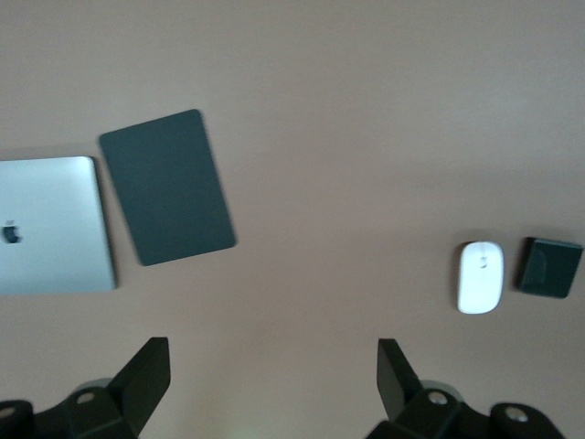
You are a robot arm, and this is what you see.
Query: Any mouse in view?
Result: Yes.
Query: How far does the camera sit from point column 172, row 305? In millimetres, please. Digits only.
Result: 568
